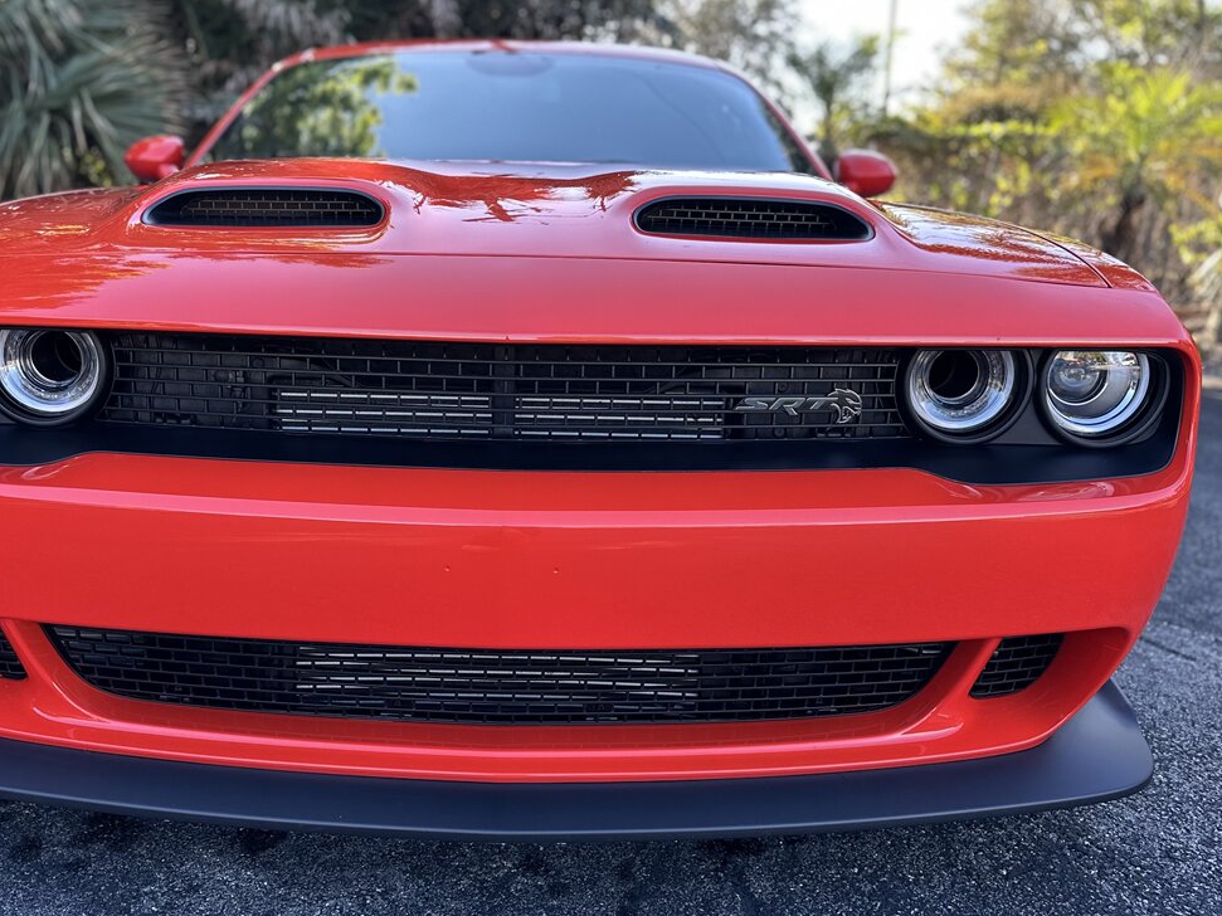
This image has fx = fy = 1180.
the hood scoop at <751, 219> length estimate	0.35 metres
the front grille at <498, 678> long side	1.18 metres
